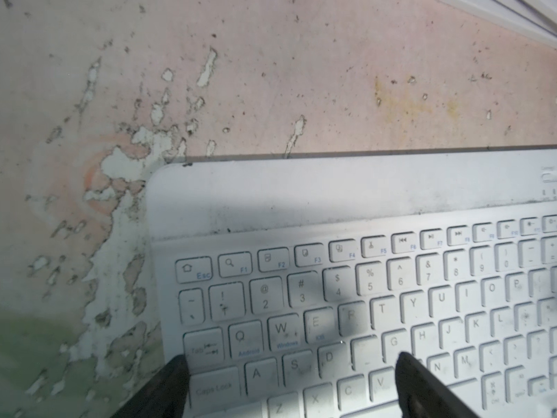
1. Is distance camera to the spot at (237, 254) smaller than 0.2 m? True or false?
true
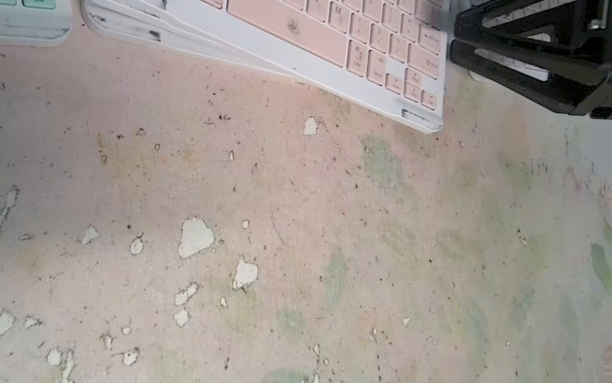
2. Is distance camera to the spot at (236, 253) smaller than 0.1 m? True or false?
false
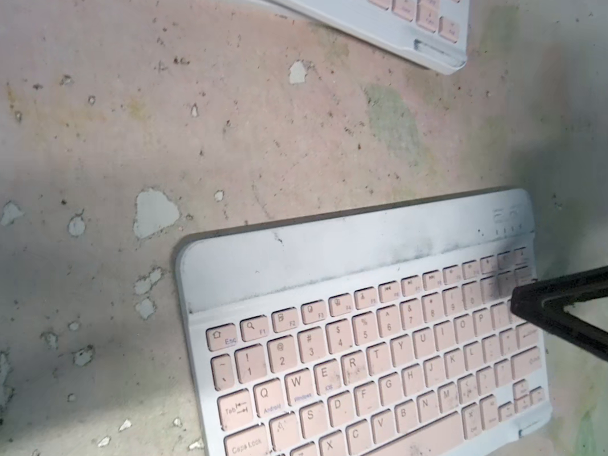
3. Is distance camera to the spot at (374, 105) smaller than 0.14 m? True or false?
false
